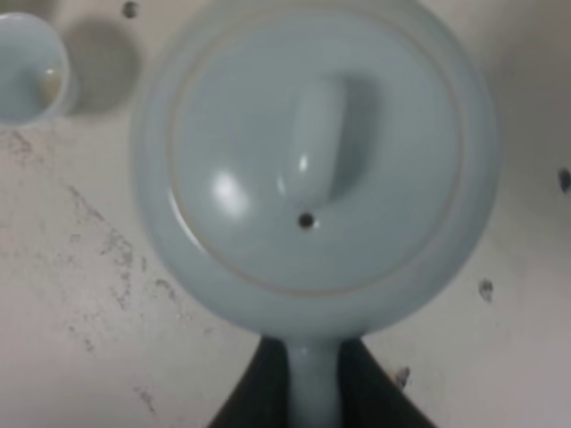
how about the surface at x=95, y=65, is it farther than 0.1 m from the camera
(Y/N)
Answer: Y.
Can you tell how far the surface at x=129, y=238 is from the camera? Measure in m. Roughly is fine.
Answer: Around 0.31 m.
How far is the surface at x=129, y=238 away from the surface at x=105, y=68? Measure in m. Roughly is fine.
Answer: Around 0.10 m.
